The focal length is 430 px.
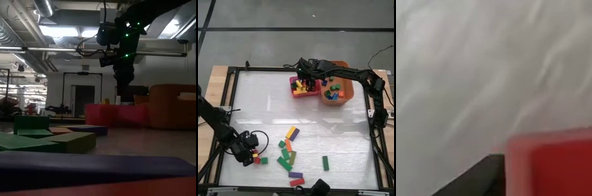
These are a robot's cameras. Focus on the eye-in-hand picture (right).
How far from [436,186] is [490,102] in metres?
0.03

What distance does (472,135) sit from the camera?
0.14 meters

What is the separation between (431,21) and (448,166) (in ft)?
0.15

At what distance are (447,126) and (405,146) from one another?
1.4cm

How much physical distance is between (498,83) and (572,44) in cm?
2.9

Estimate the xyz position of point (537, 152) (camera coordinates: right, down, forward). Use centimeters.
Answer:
(1.1, 1.4, 10.6)

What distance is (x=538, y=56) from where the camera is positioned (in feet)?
0.46

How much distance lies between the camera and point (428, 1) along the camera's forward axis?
0.13 meters

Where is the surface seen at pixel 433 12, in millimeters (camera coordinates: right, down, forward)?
(-18, -26, 134)

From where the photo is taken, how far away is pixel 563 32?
0.465 ft

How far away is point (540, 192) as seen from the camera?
105mm

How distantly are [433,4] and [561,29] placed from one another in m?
0.04

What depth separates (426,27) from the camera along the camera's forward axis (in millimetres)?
134

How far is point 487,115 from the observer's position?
0.14 m

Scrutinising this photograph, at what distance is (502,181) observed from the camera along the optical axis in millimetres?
99

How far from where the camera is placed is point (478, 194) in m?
0.08

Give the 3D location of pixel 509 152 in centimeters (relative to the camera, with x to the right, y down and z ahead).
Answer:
(0.5, 1.6, 12.8)

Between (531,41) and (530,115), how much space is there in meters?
0.02
